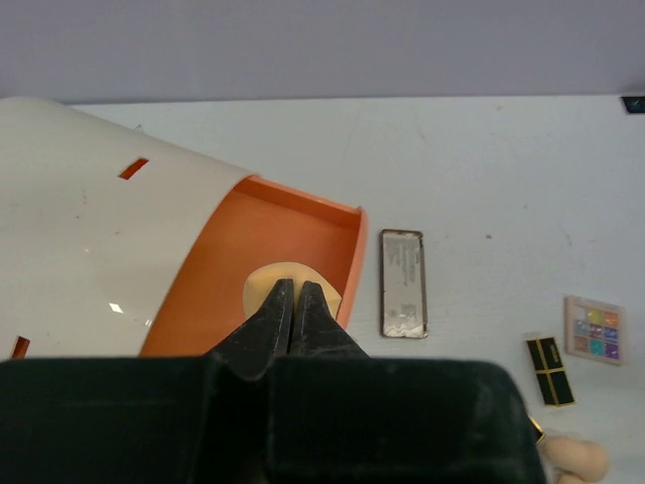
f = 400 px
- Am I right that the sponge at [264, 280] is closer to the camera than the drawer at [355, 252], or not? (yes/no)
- Yes
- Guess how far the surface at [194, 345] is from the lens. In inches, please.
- 10.0 inches
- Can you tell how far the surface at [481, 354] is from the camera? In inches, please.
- 17.9 inches
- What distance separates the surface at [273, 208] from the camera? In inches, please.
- 11.6 inches
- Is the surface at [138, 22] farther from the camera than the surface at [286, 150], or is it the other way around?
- The surface at [286, 150]
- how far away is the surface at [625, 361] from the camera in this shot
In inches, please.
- 18.3 inches
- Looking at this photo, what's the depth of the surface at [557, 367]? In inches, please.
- 17.2 inches
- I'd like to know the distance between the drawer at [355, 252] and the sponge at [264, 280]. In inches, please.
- 3.4 inches
